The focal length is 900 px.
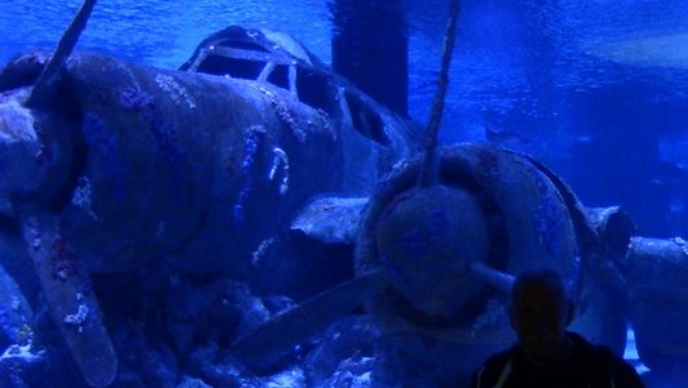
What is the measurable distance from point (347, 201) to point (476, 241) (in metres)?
2.57

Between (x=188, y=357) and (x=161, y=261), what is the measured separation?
2.97 feet

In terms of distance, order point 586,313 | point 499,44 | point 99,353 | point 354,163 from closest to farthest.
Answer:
point 99,353, point 586,313, point 354,163, point 499,44

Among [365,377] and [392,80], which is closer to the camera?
[365,377]

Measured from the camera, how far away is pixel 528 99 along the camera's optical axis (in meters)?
25.7

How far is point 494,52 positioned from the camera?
19.8 metres

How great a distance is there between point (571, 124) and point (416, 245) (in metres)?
22.4

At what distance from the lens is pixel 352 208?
9.30m

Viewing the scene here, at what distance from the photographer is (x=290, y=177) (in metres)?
9.47

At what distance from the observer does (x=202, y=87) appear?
856 centimetres

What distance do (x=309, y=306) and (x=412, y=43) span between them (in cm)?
1129

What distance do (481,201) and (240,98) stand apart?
2.76 metres

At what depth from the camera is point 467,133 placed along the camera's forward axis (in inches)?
1343

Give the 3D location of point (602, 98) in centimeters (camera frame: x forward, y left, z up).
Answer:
(2380, -691, 255)

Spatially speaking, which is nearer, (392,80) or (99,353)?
(99,353)

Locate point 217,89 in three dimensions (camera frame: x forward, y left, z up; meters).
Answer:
(8.71, 1.23, 1.02)

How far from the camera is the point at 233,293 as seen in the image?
870 centimetres

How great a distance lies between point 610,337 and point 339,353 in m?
2.78

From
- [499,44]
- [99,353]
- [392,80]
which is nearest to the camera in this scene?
[99,353]

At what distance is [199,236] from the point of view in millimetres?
8342

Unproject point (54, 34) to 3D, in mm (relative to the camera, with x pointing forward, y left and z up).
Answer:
(22614, 7294, 4030)

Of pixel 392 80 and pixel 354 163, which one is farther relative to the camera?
pixel 392 80

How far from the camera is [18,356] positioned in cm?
793
